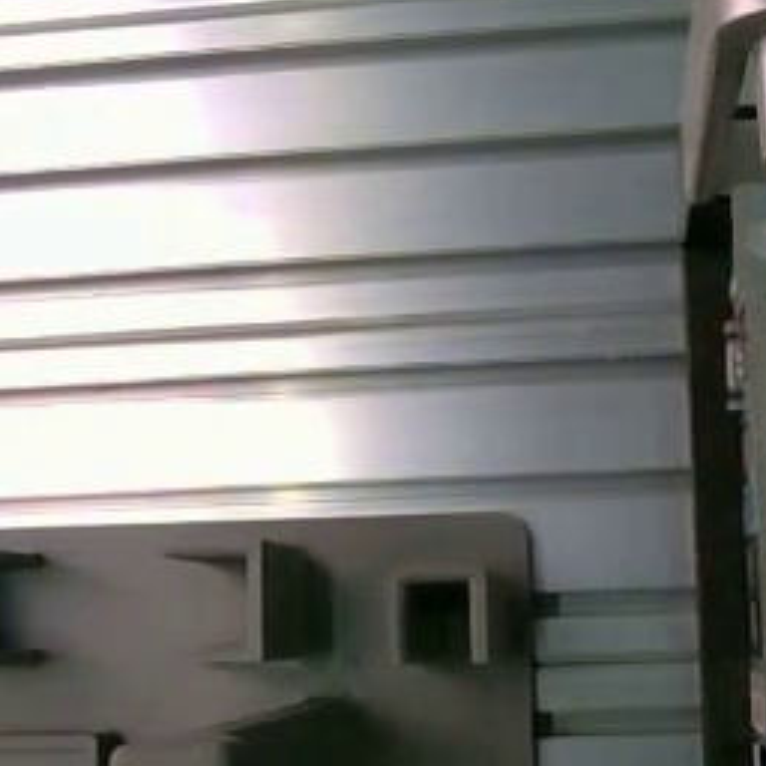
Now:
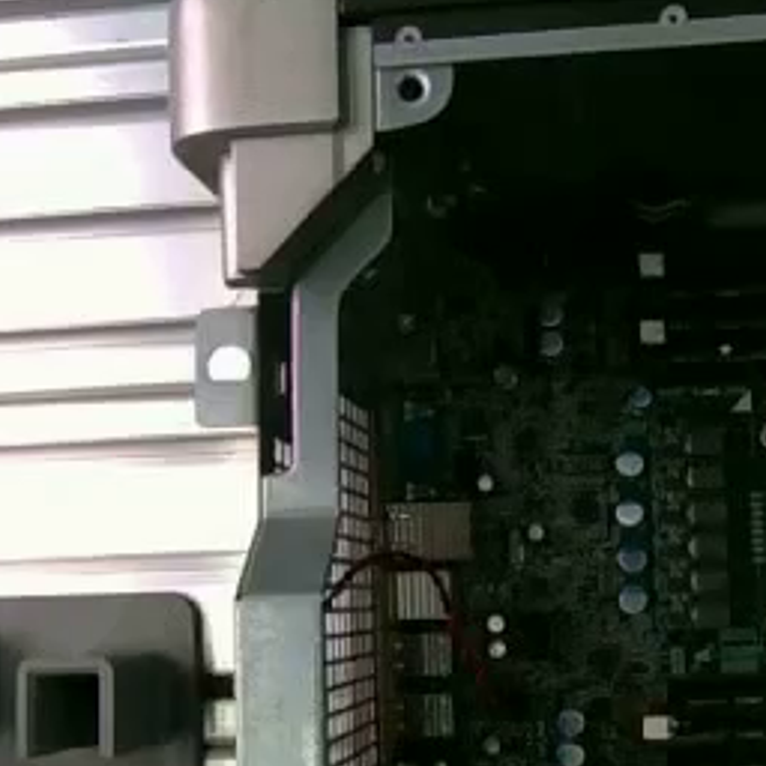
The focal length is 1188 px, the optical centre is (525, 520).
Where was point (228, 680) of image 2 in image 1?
[560, 595]
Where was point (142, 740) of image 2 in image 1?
[496, 651]
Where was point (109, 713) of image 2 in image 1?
[481, 621]
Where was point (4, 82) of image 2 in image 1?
[320, 19]
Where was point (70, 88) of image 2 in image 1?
[387, 25]
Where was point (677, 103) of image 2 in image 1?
out of view
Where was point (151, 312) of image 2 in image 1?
[474, 241]
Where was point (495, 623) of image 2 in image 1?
out of view
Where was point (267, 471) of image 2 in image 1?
out of view
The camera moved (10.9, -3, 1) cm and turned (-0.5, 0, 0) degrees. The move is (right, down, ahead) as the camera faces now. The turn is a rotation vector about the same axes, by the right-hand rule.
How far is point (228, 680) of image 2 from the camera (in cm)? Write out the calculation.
In image 1: (560, 595)
Lens distortion: small
Corrected for the turn = (560, 595) rotated by (0.5, 0, 0) degrees = (560, 585)
Shift in x = 560 - 228 = 332 px
Pixels from centre = 560 - 525 = 35 px
Depth = (focal length * move right - pixels from centre * move ahead) / shift = (1188 * 10.9 - 35 * 1) / 332 = (12949.2 - 35) / 332 = 12914.2 / 332 = 38.9 cm
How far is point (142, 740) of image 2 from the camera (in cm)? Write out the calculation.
In image 1: (496, 651)
Lens distortion: small
Corrected for the turn = (496, 651) rotated by (0.5, 0, 0) degrees = (496, 641)
Shift in x = 496 - 142 = 354 px
Pixels from centre = 496 - 525 = -29 px
Depth = (focal length * move right - pixels from centre * move ahead) / shift = (1188 * 10.9 - (-29) * 1) / 354 = (12949.2 - (-29)) / 354 = 12978.2 / 354 = 36.7 cm
